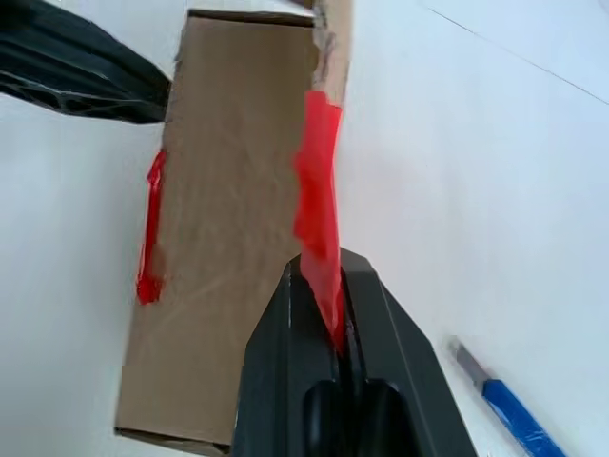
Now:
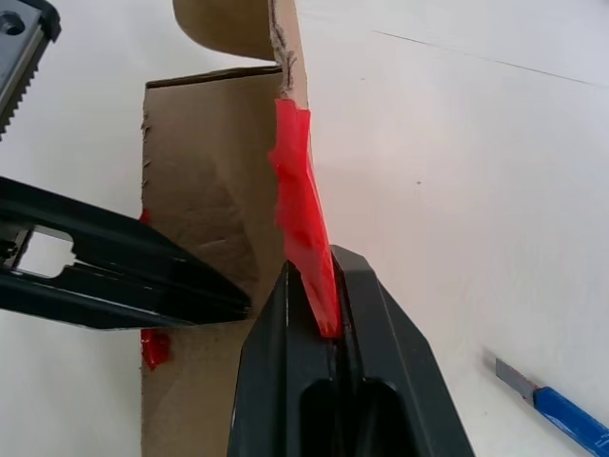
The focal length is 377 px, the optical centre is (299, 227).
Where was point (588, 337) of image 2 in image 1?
[548, 346]
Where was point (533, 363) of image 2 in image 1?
[492, 356]
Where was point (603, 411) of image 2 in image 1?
[541, 412]
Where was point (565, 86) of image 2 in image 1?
[598, 110]
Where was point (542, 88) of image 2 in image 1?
[575, 107]
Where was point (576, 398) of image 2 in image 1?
[521, 395]
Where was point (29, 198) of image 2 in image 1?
moved
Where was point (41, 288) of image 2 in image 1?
moved
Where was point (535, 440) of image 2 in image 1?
[474, 422]
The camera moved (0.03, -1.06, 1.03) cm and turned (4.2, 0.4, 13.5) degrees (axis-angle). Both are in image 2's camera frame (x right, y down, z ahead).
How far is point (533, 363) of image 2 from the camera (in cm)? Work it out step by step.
Same point in image 1: (492, 356)
Lens distortion: small
With the camera's turn undone = (492, 356) rotated by (-4.2, -0.4, -13.5) degrees = (522, 337)
Parallax in y = 337 − 363 = -26 px
Pixels from centre = 337 − 227 = 110 px
Depth = (focal length × move down − pixels from centre × move ahead) / parallax = (377 × (-1.06) − 110 × 1.03) / (-26) = (-399.62 − 113.3) / (-26) = -512.92 / (-26) = 19.7 cm
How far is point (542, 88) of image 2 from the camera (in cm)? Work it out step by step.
Same point in image 1: (575, 107)
Lens distortion: small
With the camera's turn undone = (575, 107) rotated by (-4.2, -0.4, -13.5) degrees = (533, 79)
Parallax in x = 533 − 542 = -9 px, too small to triangulate
Depth ≈ 24.0 cm
